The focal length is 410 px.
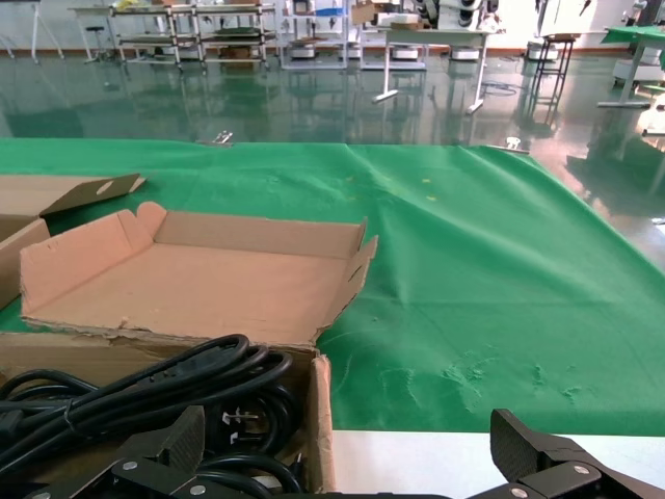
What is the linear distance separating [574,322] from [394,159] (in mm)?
382

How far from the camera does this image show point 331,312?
301mm

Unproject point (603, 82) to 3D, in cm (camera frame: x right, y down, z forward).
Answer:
(246.3, -155.1, 369.1)

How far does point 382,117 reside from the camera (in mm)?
2982

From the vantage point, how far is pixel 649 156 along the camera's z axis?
2402 millimetres

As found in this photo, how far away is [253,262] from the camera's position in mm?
411

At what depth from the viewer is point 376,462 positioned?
0.807 ft

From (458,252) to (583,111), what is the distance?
3.359m

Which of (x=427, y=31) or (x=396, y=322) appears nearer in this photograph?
(x=396, y=322)

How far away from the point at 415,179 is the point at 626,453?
0.408 metres

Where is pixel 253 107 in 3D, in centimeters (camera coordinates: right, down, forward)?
(-65.3, -115.2, 324.8)

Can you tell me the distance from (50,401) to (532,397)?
1.015 feet

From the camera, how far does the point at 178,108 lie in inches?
129.55

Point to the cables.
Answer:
(157, 386)

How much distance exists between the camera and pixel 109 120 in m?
3.096

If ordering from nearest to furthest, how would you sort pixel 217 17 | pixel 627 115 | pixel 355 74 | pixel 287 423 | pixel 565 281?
pixel 287 423 → pixel 565 281 → pixel 627 115 → pixel 355 74 → pixel 217 17

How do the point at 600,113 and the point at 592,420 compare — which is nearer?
the point at 592,420

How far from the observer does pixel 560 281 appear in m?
0.389
